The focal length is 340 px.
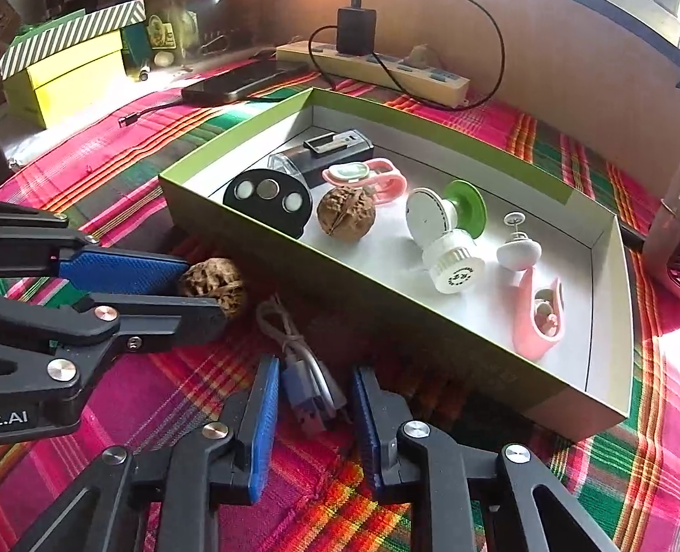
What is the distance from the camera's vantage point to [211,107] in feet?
0.926

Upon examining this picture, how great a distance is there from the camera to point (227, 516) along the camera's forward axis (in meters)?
0.089

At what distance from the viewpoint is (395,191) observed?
7.59 inches

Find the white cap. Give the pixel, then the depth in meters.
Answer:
(455, 259), 0.140 meters

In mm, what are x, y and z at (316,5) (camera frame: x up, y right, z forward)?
(448, -27, 423)

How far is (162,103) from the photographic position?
292 millimetres

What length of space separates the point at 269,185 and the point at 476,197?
0.342 ft

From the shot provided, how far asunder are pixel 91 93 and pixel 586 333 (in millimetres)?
576

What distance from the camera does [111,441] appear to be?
0.321 ft

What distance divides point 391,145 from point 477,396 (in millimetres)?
180

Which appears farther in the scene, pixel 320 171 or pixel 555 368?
pixel 320 171

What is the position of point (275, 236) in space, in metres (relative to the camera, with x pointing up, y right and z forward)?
(0.015, -0.025, 0.127)

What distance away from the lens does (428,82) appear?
325 mm

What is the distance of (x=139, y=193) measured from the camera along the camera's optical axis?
193mm

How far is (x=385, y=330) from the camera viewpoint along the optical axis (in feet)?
0.418

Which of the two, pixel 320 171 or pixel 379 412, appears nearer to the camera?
pixel 379 412

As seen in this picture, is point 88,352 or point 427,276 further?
point 427,276

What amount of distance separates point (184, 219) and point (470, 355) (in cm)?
14.8

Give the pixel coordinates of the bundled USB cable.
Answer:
[313, 391]
